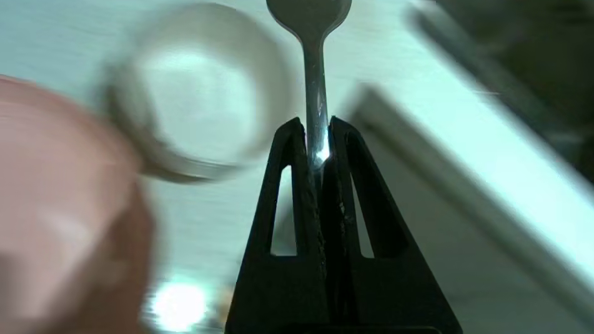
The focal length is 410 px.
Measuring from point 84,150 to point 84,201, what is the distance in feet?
0.096

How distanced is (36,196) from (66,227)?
0.023 m

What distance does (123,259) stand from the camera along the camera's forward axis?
0.223 m

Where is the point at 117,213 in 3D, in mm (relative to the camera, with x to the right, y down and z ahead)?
(-101, 27, 225)

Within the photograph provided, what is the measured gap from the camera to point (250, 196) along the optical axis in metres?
0.286

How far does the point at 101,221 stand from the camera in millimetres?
222

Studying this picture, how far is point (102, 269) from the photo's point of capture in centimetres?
21.9

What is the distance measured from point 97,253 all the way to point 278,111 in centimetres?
15.8

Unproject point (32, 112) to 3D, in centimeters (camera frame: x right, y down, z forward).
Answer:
(-14.5, -3.0, 21.4)

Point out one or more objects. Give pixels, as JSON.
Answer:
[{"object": "small white bowl", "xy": [198, 90]}, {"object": "shiny silver fork", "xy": [309, 3]}]

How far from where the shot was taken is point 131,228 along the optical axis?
0.225m

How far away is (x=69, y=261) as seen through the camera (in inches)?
8.45

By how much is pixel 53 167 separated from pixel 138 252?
6.7 cm

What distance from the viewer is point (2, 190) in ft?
0.681

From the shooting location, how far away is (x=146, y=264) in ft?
0.734
